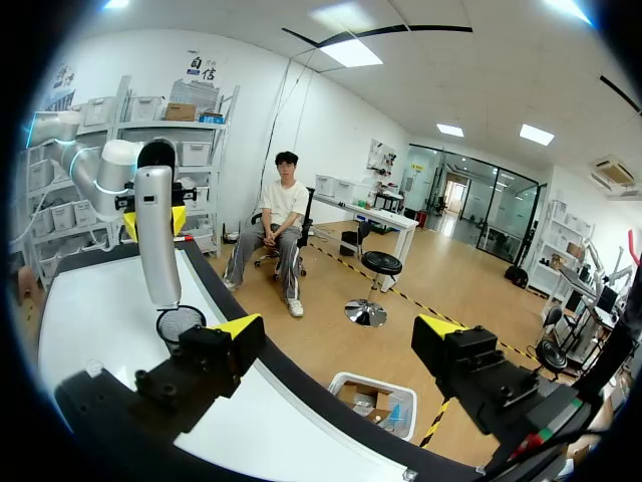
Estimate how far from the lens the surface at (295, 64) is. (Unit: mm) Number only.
2265
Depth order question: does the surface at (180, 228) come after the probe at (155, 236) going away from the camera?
yes
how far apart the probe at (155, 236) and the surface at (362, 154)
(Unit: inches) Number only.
176.8
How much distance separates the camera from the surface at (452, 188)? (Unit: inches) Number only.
209.5
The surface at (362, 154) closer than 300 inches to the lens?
yes
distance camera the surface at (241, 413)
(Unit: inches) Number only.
8.5
